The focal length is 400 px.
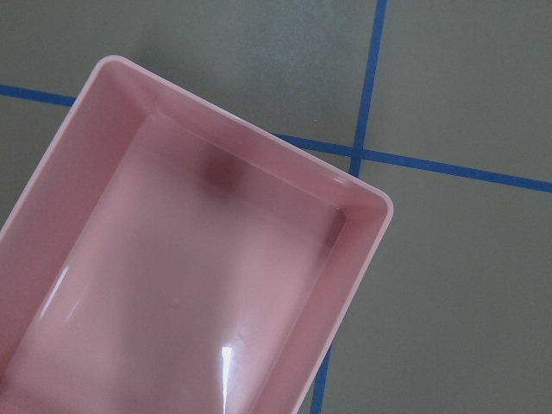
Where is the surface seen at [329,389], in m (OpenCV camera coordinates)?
(0.049, 0.174, 0.378)

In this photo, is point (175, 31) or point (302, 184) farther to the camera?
point (175, 31)

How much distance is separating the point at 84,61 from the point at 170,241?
199mm

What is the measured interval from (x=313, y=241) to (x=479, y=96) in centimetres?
22.7

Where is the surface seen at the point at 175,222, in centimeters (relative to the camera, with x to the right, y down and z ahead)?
(-9.6, 1.6, 37.8)

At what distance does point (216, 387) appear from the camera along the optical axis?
372 mm

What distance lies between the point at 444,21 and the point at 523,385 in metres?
0.373

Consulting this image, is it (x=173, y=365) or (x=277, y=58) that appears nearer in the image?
(x=173, y=365)

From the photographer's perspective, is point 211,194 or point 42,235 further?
point 211,194

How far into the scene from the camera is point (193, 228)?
1.244 ft

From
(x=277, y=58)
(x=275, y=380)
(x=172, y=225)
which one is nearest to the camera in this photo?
(x=275, y=380)

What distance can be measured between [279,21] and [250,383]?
0.356 m

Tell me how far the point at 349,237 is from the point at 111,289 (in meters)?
0.225

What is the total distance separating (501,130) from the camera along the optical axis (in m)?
0.406

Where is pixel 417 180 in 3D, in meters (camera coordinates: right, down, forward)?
(0.140, -0.025, 0.398)

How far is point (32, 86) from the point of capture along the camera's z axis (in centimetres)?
39.1

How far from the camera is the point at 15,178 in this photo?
0.382m

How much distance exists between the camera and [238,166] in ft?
1.264

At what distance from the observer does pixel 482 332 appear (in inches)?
15.31

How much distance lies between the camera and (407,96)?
1.328ft

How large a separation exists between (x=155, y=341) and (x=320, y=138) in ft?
0.822

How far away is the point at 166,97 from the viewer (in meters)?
0.323

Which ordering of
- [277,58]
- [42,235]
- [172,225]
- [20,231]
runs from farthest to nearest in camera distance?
[277,58], [172,225], [42,235], [20,231]
